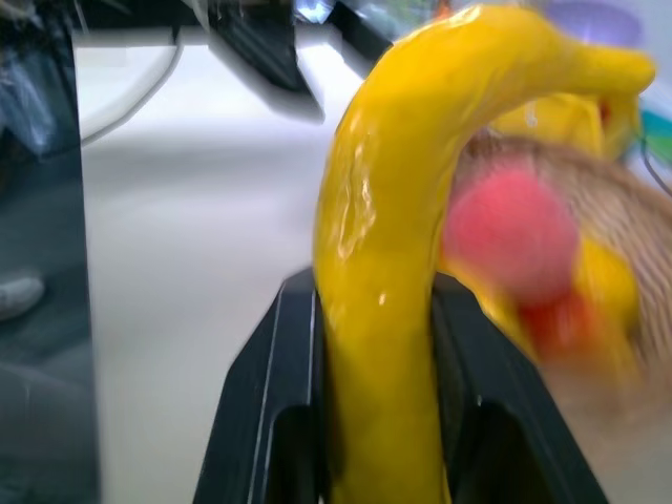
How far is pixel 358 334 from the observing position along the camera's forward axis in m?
0.070

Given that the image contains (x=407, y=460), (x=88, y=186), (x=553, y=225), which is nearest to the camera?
(x=407, y=460)

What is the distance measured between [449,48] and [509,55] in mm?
13

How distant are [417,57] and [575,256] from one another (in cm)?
18.9

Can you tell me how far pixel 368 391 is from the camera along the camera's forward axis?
68 millimetres

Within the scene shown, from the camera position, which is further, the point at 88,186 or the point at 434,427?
the point at 88,186

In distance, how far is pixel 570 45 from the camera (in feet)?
0.308

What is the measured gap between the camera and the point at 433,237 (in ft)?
0.252

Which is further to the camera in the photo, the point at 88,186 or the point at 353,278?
the point at 88,186

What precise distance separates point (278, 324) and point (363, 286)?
0.016 m

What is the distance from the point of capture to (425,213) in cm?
7.5

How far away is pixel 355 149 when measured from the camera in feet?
0.248

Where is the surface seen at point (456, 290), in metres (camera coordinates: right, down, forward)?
(0.023, 0.007, 0.077)

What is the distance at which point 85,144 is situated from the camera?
0.399m

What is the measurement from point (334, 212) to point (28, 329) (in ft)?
3.489

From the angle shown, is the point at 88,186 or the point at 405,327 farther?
the point at 88,186

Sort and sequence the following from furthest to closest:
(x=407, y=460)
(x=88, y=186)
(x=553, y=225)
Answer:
(x=88, y=186) → (x=553, y=225) → (x=407, y=460)

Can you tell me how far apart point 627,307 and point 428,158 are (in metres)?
0.234

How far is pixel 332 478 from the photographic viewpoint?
6.8cm

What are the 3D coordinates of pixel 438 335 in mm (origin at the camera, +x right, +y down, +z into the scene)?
(18, 14, 70)

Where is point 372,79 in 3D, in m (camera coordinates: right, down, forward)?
(0.008, -0.033, 0.079)

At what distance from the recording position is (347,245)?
0.074 meters

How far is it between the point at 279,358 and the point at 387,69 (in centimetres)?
5.5
